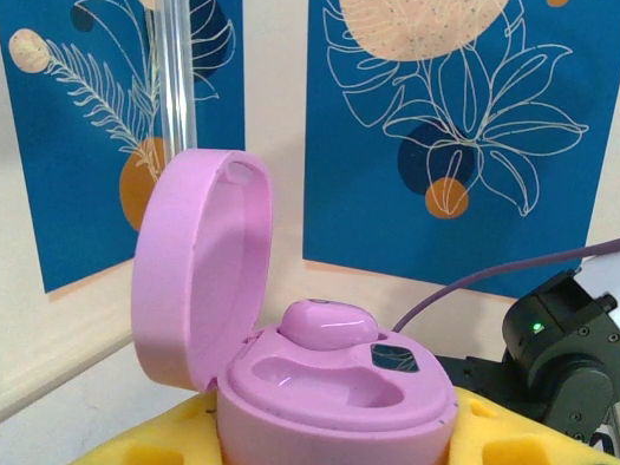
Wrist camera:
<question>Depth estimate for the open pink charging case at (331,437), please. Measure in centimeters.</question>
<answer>That's 5.9 cm.</answer>
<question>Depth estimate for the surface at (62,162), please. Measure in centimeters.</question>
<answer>That's 64.0 cm.</answer>
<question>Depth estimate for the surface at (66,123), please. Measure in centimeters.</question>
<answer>That's 64.1 cm.</answer>
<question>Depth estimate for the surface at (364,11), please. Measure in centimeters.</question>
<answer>That's 65.2 cm.</answer>
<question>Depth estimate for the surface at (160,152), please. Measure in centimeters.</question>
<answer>That's 81.0 cm.</answer>
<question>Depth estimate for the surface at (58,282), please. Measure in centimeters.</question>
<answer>That's 65.9 cm.</answer>
